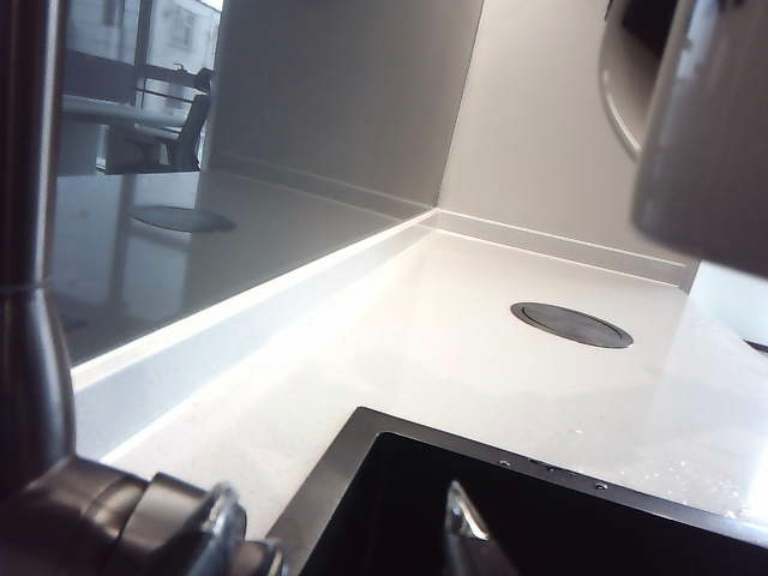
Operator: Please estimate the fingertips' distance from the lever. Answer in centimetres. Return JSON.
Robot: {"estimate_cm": 8.2}
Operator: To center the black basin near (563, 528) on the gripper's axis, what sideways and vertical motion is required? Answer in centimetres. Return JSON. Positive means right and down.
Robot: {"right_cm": 12.0, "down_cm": 23.6}
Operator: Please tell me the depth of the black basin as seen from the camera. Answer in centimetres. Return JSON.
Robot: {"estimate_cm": 36.4}
